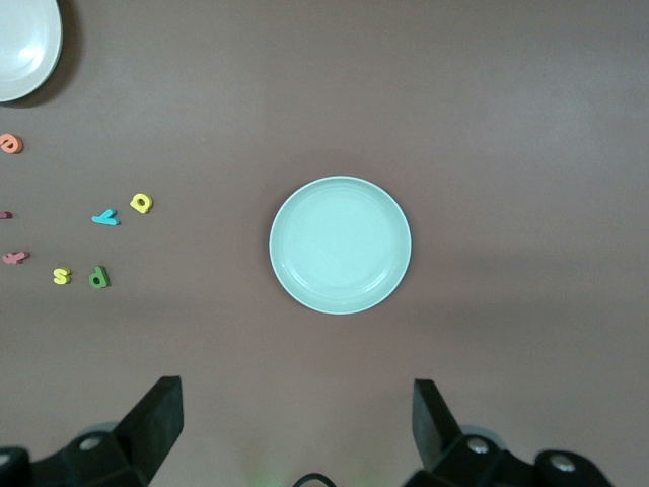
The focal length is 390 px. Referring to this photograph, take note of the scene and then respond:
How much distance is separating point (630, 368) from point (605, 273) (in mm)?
167

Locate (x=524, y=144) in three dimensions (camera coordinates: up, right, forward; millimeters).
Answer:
(140, 275, 542)

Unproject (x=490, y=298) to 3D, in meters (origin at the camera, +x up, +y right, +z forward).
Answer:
(-0.081, 0.246, 0.589)

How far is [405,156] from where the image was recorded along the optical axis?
0.55 meters

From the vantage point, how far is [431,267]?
579 mm

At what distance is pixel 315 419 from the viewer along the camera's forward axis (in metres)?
0.63

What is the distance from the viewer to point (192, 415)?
2.079 ft

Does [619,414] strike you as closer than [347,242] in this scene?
No

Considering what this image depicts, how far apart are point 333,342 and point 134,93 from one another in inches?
17.89

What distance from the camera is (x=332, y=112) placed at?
53.4cm

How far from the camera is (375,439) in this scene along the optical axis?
641mm

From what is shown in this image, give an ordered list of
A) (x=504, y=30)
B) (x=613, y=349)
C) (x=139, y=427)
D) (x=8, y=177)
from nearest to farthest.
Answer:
(x=139, y=427)
(x=504, y=30)
(x=8, y=177)
(x=613, y=349)

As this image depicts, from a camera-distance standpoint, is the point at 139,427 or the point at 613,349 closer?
the point at 139,427

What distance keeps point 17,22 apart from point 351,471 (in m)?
0.81

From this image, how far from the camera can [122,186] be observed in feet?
1.83

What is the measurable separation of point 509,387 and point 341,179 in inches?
16.68

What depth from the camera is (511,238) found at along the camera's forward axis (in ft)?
1.87

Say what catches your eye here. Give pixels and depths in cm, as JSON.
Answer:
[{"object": "green plate", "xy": [340, 245], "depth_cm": 57.0}]
